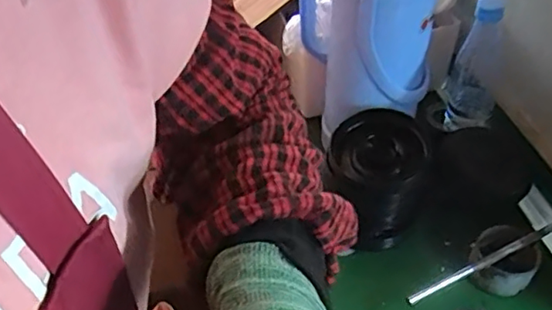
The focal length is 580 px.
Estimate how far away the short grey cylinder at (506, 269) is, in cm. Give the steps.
Edge pixels: (468, 258), (541, 258)
Actual size ≈ 9.1 cm
Apparent size = 541 - 468 = 73 px
Distance = focal length · actual size / apparent size = 580 · 9.1 / 73 = 72.3 cm
